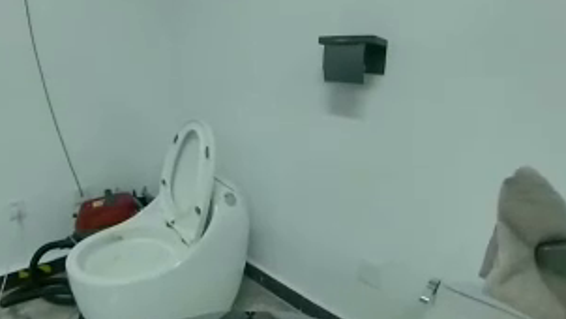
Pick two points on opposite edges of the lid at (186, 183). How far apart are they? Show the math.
Physical size ≈ 42.3 cm
Opposite edges: (181, 236), (193, 122)
Size in the image = √((193 - 181)² + (236 - 122)²) = 115 px
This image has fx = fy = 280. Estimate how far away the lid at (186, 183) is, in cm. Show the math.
Distance from the camera = focal length × physical size / size in the image = 280 × 42.3 / 115 = 103.0 cm
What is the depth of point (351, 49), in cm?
73.5
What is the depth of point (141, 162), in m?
1.58
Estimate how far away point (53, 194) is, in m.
1.29
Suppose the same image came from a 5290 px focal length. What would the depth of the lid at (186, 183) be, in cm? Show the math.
Distance from the camera = focal length × physical size / size in the image = 5290 × 42.3 / 115 = 1945.8 cm
